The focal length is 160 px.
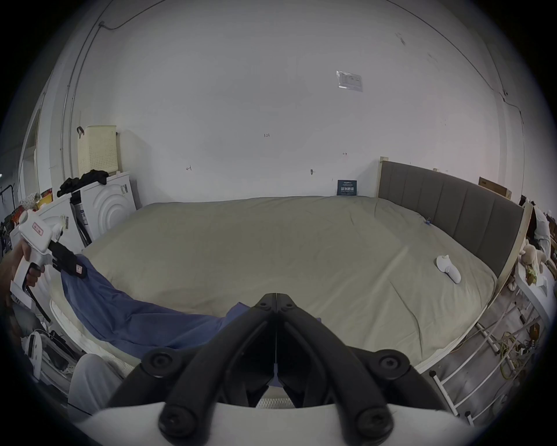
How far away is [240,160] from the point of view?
1.16 m

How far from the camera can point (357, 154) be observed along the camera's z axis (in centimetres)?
115.9

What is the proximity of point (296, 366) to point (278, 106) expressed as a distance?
131.8cm

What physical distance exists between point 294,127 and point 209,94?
0.72 m

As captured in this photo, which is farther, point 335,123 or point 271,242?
point 335,123

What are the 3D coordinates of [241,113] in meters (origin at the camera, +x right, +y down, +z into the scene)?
(-0.272, -0.798, 1.017)

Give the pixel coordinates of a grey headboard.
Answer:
(452, 209)

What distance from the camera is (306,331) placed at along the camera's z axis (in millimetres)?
64

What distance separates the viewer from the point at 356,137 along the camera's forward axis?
3.621ft

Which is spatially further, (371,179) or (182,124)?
(371,179)

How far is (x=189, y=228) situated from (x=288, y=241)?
48.0cm

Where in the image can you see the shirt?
[142,320]

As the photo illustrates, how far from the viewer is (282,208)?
3.107ft

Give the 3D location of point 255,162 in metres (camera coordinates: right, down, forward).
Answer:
(-0.173, -0.452, 1.167)

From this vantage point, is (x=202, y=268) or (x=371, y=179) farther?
(x=371, y=179)

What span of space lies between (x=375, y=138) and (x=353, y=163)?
0.32m

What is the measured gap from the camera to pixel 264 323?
0.07 metres

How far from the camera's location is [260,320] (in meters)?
0.07

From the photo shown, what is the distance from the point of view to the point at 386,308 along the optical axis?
12.06 inches
